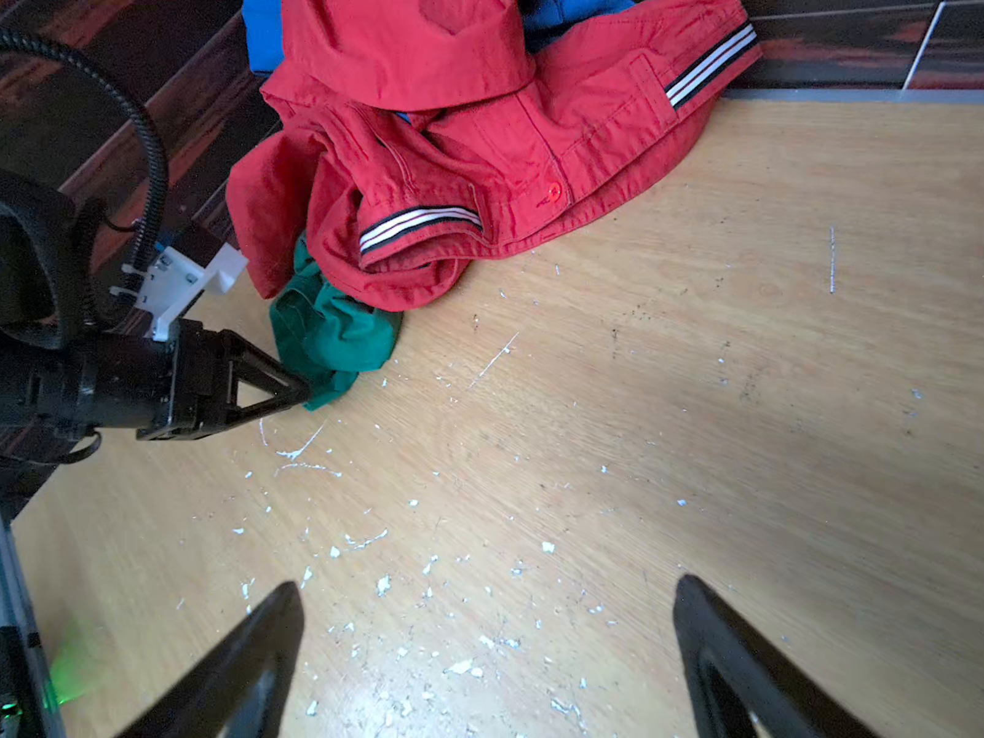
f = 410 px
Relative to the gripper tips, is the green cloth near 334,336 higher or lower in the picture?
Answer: higher
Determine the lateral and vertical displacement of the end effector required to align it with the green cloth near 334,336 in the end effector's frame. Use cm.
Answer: left by 11.9, down by 5.7
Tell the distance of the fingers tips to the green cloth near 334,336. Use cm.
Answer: 30.2
